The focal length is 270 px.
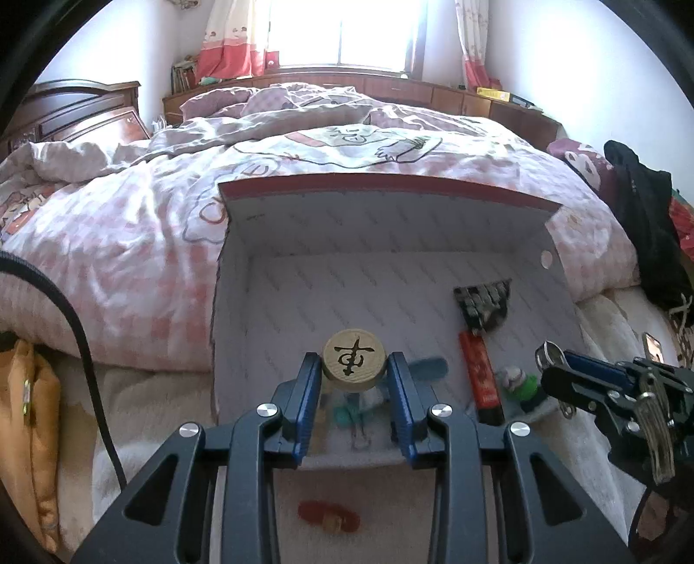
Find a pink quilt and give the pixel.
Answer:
(109, 243)

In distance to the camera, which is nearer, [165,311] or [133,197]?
[165,311]

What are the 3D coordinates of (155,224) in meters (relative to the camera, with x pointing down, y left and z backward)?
(-0.071, 0.209, -0.219)

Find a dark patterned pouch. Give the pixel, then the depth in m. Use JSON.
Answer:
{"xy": [484, 304], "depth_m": 0.193}

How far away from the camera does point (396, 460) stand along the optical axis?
12.7 centimetres

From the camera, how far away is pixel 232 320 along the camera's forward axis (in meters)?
0.171

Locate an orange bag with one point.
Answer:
(26, 417)

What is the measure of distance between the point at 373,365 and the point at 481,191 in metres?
0.146

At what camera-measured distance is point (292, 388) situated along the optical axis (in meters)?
0.094

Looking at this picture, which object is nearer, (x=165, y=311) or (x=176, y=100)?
(x=165, y=311)

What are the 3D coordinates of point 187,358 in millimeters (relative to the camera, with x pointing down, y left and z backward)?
(56, 138, -186)

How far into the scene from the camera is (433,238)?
22.5cm

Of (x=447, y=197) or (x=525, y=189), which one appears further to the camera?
(x=525, y=189)

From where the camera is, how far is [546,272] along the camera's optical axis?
0.211 m

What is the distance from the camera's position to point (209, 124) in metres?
0.406

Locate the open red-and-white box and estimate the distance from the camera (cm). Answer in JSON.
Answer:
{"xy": [391, 226], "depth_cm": 20.6}

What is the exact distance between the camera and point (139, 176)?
0.264 metres

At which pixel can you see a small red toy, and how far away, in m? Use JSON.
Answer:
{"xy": [328, 512], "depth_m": 0.124}

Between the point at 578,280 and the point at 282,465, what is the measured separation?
36.8 cm

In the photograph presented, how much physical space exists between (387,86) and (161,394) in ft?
8.009

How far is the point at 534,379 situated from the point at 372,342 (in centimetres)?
14.5

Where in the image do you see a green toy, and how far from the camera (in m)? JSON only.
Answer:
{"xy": [518, 384], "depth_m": 0.165}

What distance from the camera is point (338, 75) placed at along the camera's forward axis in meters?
1.623
